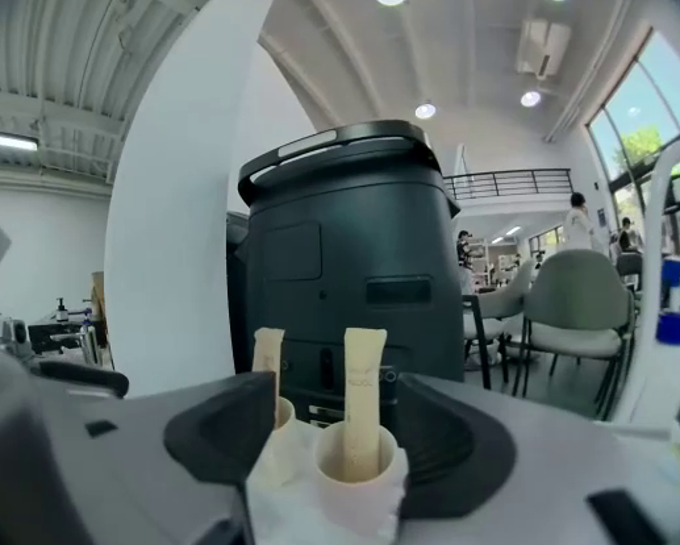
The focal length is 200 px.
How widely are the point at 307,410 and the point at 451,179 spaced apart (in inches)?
276.76

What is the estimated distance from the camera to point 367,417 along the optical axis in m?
0.17

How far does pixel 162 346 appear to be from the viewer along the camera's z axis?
0.907ft

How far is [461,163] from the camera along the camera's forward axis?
17.326 feet

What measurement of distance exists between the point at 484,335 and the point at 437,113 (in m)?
5.97

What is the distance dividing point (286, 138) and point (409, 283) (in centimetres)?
237.2

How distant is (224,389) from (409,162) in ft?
1.49

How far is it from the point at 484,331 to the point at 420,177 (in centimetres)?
91.3

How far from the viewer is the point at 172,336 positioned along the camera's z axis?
29.8 centimetres

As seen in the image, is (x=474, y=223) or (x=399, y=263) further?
(x=474, y=223)

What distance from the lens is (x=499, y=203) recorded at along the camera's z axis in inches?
187.45

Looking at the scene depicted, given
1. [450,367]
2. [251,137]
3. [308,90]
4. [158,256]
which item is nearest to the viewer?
[158,256]

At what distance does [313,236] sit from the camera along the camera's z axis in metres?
0.41

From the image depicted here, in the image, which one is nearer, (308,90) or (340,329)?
(340,329)

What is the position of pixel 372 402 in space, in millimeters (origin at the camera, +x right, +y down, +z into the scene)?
(34, 133, 181)

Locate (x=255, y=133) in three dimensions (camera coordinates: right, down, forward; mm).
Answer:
(-785, -1308, 1561)

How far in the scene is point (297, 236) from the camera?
1.375 feet

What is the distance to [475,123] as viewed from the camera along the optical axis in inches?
157.47

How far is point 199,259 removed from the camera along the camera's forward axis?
36.2 centimetres

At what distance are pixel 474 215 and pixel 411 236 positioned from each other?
20.845ft

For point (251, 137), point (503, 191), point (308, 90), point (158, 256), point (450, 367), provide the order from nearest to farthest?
point (158, 256)
point (450, 367)
point (251, 137)
point (308, 90)
point (503, 191)

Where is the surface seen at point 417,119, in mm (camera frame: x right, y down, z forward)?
(2147, -4222, 4493)
